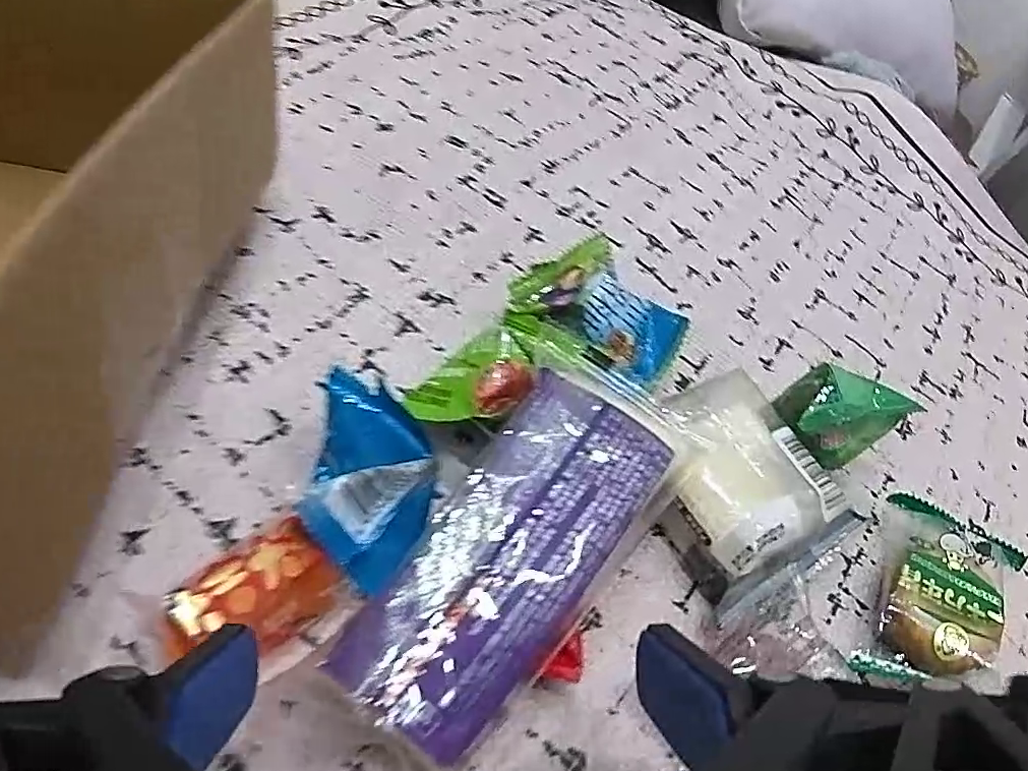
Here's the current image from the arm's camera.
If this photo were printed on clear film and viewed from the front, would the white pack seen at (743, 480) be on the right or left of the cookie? Left.
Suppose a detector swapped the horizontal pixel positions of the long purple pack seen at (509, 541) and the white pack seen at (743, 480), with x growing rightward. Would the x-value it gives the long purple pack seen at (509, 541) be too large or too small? Too large.
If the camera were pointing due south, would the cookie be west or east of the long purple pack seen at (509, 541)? West.
